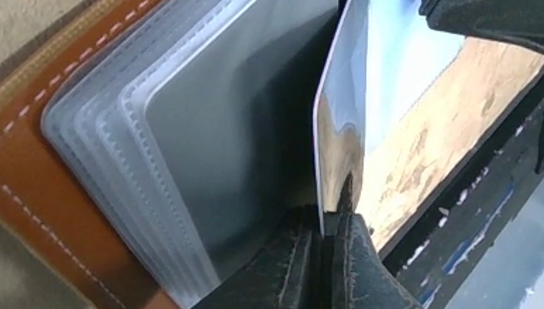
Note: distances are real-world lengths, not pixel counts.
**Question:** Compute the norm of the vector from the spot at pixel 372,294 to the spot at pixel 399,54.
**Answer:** 9.9 centimetres

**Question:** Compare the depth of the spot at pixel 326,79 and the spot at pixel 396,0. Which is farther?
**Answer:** the spot at pixel 396,0

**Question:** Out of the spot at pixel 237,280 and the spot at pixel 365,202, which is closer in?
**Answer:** the spot at pixel 237,280

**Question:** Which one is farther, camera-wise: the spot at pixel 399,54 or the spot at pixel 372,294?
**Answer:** the spot at pixel 399,54

